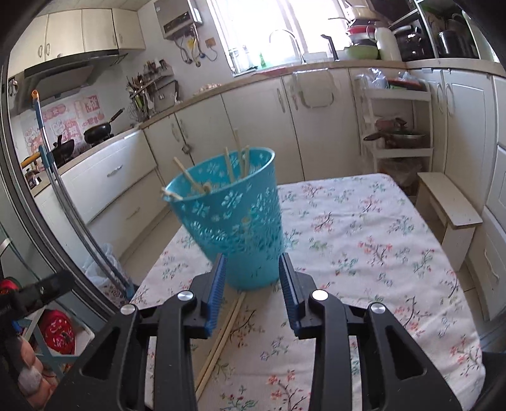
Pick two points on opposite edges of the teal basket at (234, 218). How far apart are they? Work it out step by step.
Real size: about 18.3 cm
Opposite edges: (216, 156), (231, 286)
Size in the image = sqrt((231 - 216)^2 + (286 - 156)^2) = 131 px
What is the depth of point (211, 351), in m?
0.180
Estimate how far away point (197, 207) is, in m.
0.168
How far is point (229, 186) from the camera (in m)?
0.161
